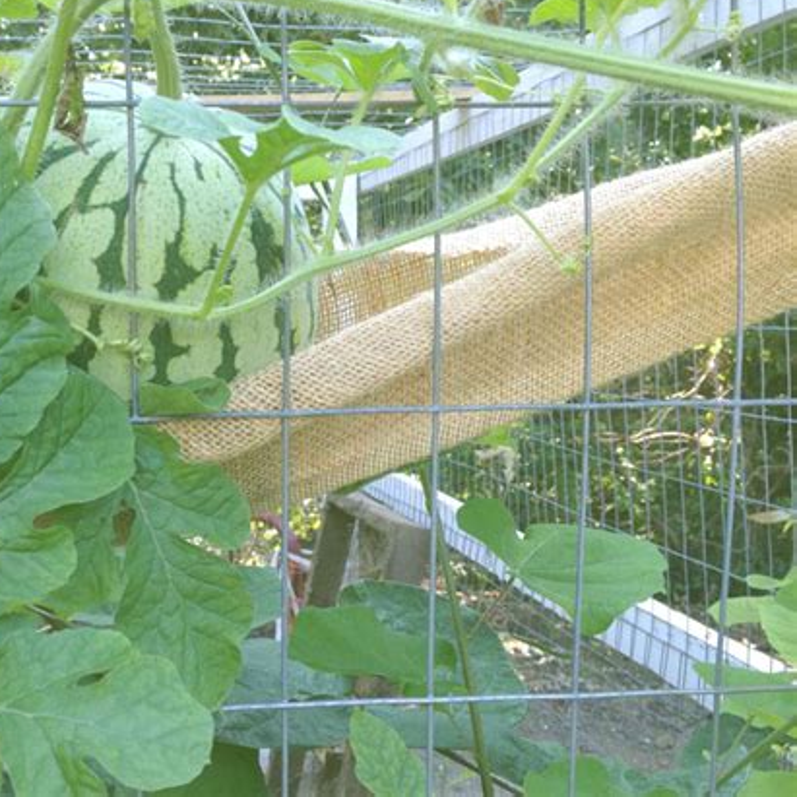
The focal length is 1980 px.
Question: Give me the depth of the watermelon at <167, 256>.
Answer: roughly 71.3 cm

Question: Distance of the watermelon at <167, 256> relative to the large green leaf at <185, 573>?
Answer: roughly 11.6 cm

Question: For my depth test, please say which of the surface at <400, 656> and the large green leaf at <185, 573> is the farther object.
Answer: the surface at <400, 656>

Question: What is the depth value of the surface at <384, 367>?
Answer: roughly 74.4 cm

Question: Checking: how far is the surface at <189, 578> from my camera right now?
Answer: roughly 67.4 cm

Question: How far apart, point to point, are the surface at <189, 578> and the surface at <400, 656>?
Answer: roughly 17.2 cm

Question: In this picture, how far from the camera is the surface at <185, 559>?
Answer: roughly 67.5 cm

